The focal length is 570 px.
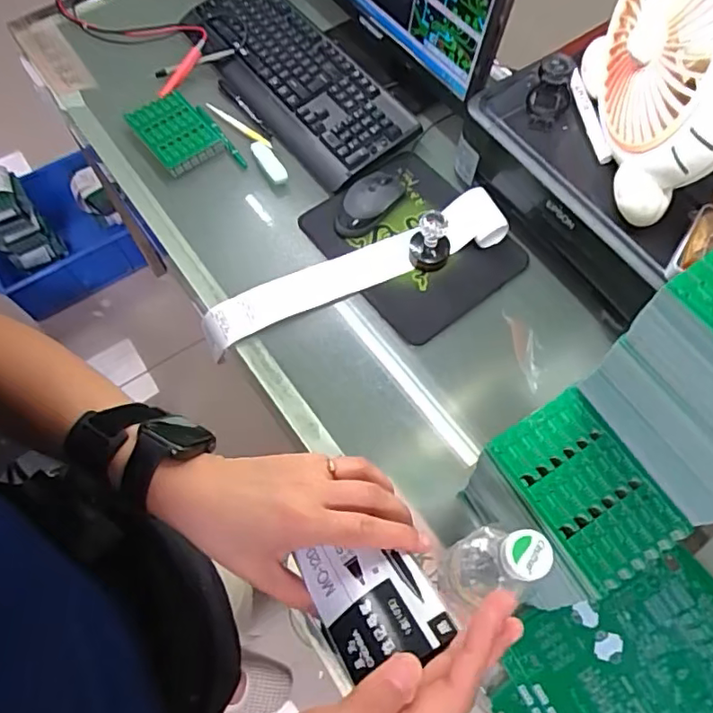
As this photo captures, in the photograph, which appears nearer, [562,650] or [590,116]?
[562,650]

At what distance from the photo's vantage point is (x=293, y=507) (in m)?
0.34

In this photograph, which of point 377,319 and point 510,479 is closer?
point 510,479

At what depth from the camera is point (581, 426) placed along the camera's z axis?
435 millimetres

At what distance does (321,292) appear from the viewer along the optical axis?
2.368 feet

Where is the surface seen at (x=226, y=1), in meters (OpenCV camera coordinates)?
(-0.209, -0.572, 0.912)

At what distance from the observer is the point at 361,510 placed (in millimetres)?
352

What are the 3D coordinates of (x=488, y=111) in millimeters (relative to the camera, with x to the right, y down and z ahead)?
(160, -295, 683)

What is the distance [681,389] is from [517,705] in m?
0.35

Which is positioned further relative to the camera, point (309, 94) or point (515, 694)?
point (309, 94)

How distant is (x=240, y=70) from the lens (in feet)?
2.87

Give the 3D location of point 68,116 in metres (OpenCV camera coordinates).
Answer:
(-0.444, -0.371, 0.874)

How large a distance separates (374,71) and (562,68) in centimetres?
33.0

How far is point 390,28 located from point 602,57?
305 mm

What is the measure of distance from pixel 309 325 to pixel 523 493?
0.36 meters

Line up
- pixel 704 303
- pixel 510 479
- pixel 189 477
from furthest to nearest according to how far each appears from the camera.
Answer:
pixel 510 479 → pixel 189 477 → pixel 704 303

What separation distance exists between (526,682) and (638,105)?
557 mm

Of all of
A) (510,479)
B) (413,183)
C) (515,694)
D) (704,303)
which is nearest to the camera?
(704,303)

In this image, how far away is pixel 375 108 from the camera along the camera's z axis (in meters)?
0.79

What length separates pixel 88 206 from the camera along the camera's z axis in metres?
1.62

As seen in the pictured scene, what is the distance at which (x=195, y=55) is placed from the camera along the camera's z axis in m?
0.87

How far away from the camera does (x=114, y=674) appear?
321 millimetres

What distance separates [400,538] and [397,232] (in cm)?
50.1
